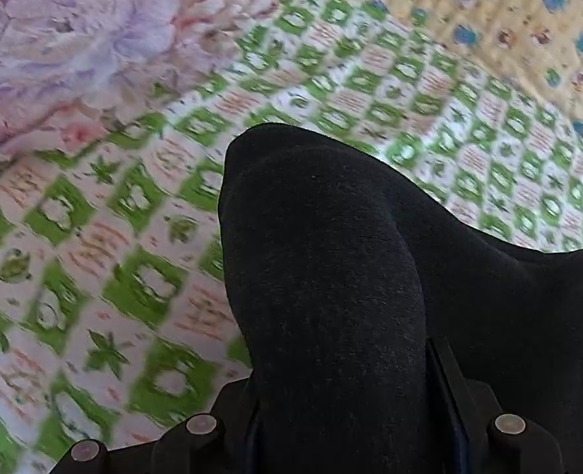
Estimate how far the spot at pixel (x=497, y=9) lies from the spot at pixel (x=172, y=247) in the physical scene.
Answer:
Around 492 mm.
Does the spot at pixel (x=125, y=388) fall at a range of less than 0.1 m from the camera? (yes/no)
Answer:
no
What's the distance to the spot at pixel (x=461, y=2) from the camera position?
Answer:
It's 437 mm away.
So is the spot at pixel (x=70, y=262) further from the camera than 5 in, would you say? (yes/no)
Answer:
yes
